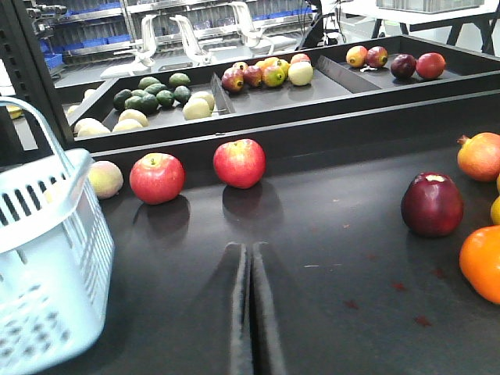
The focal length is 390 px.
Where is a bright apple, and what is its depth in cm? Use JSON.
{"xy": [157, 179], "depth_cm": 69.1}
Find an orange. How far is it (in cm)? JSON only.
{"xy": [480, 251], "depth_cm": 41.8}
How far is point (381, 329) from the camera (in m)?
0.41
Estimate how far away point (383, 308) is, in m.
0.44
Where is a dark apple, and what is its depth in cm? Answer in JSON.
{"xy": [431, 203], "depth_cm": 50.3}
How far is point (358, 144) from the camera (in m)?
0.85
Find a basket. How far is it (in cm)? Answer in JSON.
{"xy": [56, 244], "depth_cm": 37.2}
